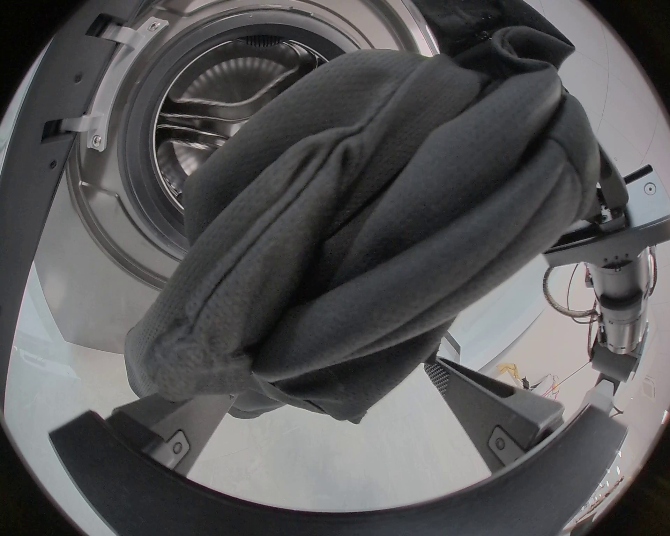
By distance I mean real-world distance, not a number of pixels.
The straight-line distance between point (x=469, y=312) and point (x=460, y=356) is 0.69 m.
The Euclidean distance from point (x=233, y=129) to point (x=471, y=324) measures 2.89 m.
Between point (x=233, y=129) and point (x=471, y=324), the one more in the foreground is point (x=233, y=129).
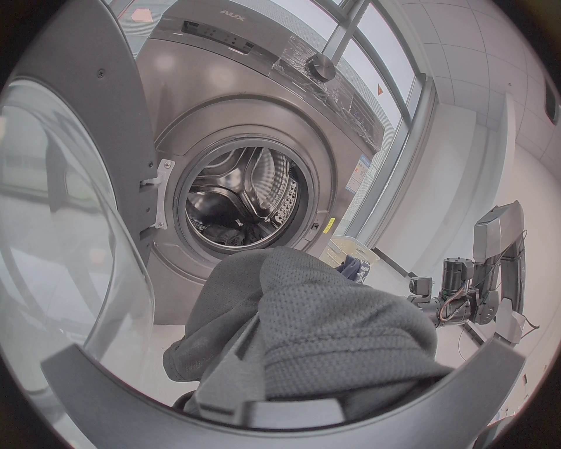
The straight-line distance between point (x=258, y=142) and point (x=384, y=217) is 2.14 m.
The Euclidean distance from point (x=306, y=196) to point (x=182, y=238) measures 0.30 m.
Between point (x=384, y=217) and point (x=182, y=238), the one more in the foreground is point (x=182, y=238).
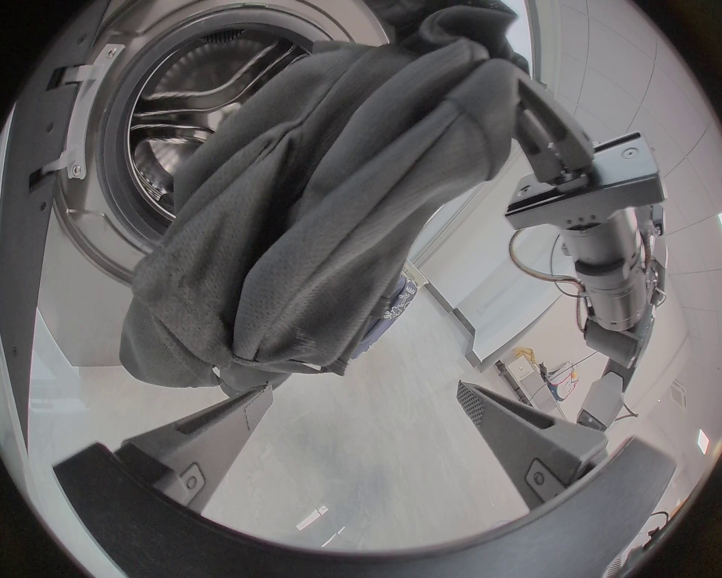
The straight-line distance between point (x=293, y=385) and point (x=457, y=329) is 2.09 m.
The Euclidean distance from point (x=370, y=374) to point (x=440, y=275) measures 1.98 m.
Between point (x=367, y=344) and point (x=457, y=329), the one more in the foreground is point (x=367, y=344).
